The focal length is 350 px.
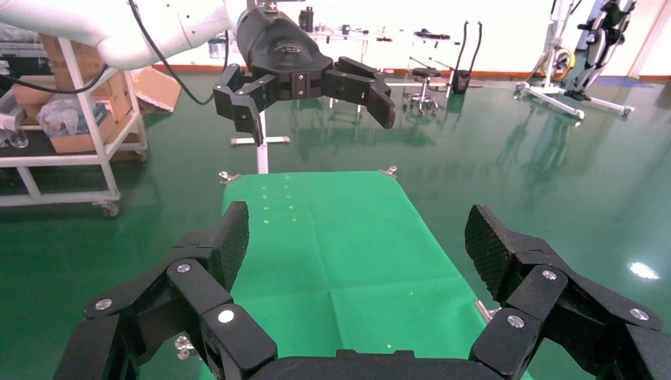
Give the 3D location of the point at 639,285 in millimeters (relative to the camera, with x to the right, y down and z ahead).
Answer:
(1558, 473, 1764)

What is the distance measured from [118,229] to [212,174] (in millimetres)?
715

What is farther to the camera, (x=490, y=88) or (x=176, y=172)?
(x=490, y=88)

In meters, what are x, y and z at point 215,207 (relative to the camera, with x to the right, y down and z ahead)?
(-0.748, 0.081, 2.110)

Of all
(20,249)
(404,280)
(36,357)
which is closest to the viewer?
(404,280)

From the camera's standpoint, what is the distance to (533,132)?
11.048 ft

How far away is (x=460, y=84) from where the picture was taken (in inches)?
169.51

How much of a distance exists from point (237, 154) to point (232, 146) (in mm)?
177

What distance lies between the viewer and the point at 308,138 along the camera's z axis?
327.4cm

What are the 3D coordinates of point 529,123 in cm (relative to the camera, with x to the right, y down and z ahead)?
(198.5, -72.3, 354.7)

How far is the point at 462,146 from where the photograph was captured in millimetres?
3104

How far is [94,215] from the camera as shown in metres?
2.00

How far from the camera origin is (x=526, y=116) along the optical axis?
3.72 metres

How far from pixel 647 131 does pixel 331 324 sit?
4186mm

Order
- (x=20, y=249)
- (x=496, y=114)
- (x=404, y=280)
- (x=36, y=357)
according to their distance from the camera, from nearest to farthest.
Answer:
1. (x=404, y=280)
2. (x=36, y=357)
3. (x=20, y=249)
4. (x=496, y=114)

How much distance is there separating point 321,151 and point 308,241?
2151 mm

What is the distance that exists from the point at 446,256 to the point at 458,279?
0.08m

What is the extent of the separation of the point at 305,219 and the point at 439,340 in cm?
50.2

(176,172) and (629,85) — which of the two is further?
(629,85)

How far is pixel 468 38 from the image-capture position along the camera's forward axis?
4533mm

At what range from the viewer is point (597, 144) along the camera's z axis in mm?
3141

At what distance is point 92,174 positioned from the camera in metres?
2.21

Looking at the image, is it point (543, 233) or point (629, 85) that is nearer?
point (543, 233)
